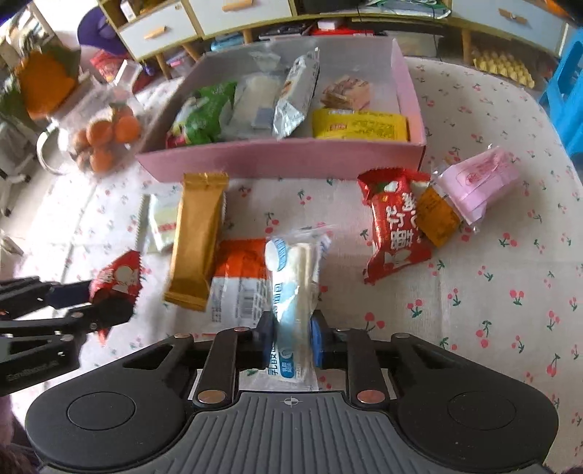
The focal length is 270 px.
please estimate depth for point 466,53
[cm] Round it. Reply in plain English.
From the viewpoint of this photo, point 466,53 is 66 cm away.
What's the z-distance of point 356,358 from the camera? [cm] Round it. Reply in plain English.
The depth of point 356,358 is 7 cm.
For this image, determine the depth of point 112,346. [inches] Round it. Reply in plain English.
Point 112,346 sits 8 in from the camera.
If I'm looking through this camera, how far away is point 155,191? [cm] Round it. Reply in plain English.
Point 155,191 has a depth from the camera of 25 cm.
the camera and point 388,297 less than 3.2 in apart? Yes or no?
no
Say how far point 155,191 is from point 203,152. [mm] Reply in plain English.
The 3D distance between point 155,191 and point 203,152 comes to 88 mm.
